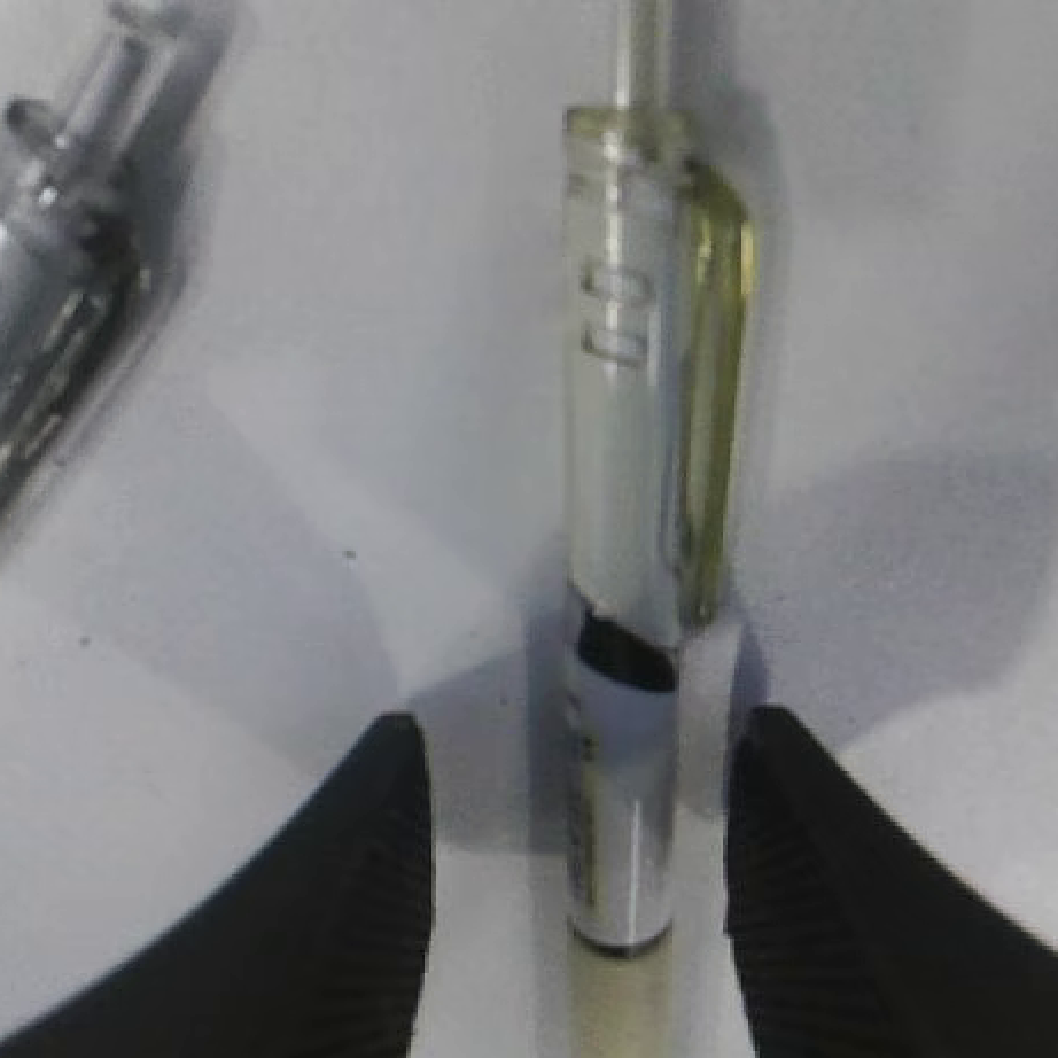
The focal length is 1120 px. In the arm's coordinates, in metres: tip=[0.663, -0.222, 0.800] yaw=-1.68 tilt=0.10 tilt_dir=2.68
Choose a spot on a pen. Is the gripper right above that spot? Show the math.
Pen: pixel (26, 292)
Where the gripper would land: (573, 743)
Offset right in the picture ≈ -0.045 m
Offset up in the picture ≈ 0.051 m
Picture right, in the arm's axes = (cos(yaw), sin(yaw)) = (cos(-1.68), sin(-1.68)) = (-0.109, -0.994)
Picture up, in the arm's axes = (-sin(yaw), cos(yaw)) = (0.994, -0.109)
Move = offset right * picture right + offset up * picture up = -0.045 * (-0.109, -0.994) + 0.051 * (0.994, -0.109) = (0.056, 0.039) m
New position = tip + move = (0.663, -0.222) + (0.056, 0.039) = (0.719, -0.183) m
Distance to move = sqrt(0.056^2 + 0.039^2) = 0.068 m
Lined up (within 0.02 m)? 0.068 >= 0.02, so no
